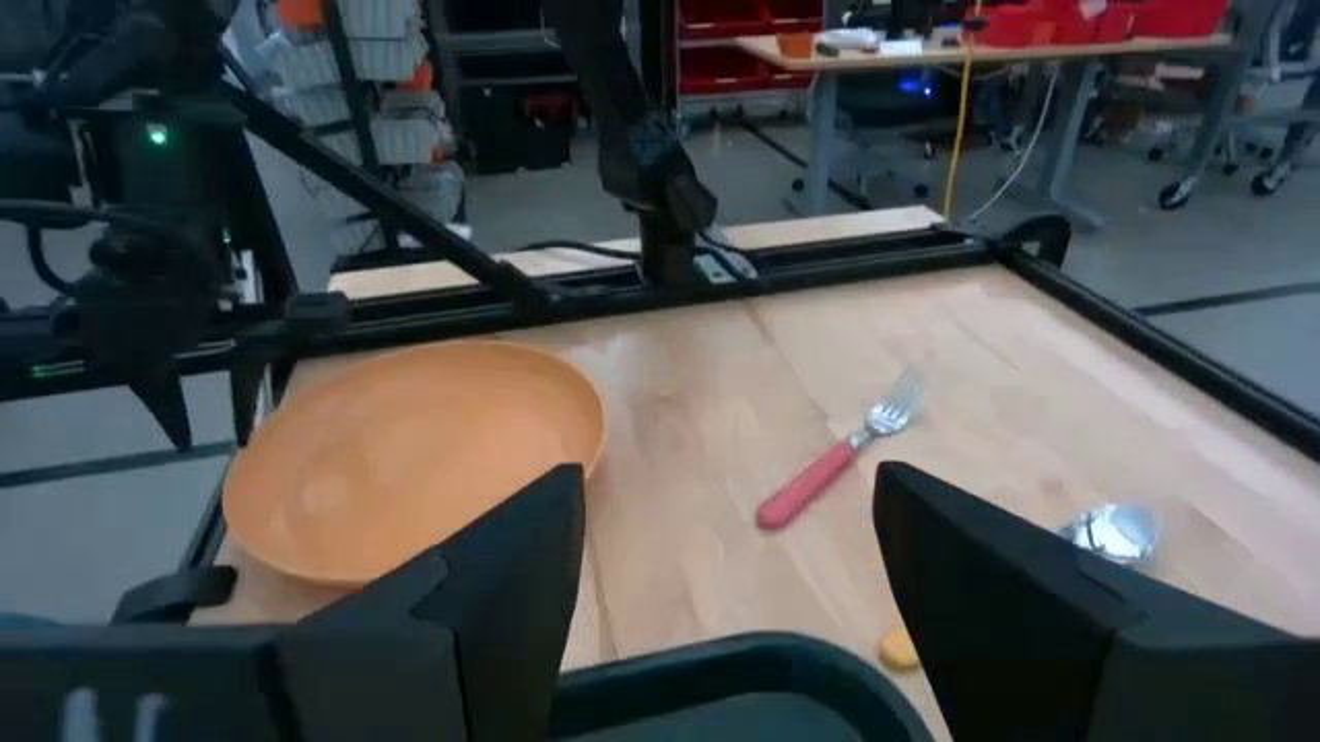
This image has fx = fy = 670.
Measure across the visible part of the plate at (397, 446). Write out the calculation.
True span ≈ 24.0 cm
Edge pixels: (234, 533), (576, 369)
Span in the image = √((576 - 234)² + (533 - 369)²) = 379 px
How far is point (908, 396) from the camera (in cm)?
51.7
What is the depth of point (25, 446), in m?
1.820
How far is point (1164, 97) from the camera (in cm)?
337.2
